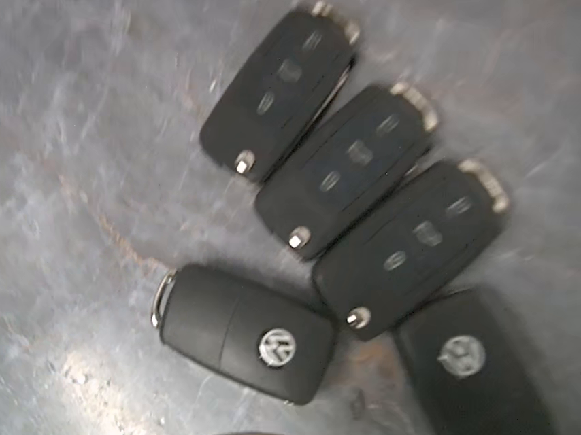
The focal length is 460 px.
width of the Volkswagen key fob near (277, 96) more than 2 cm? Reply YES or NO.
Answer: YES
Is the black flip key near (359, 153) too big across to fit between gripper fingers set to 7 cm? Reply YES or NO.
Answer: NO
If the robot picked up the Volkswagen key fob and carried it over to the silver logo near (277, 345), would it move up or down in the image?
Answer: down
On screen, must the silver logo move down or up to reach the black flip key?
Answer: up
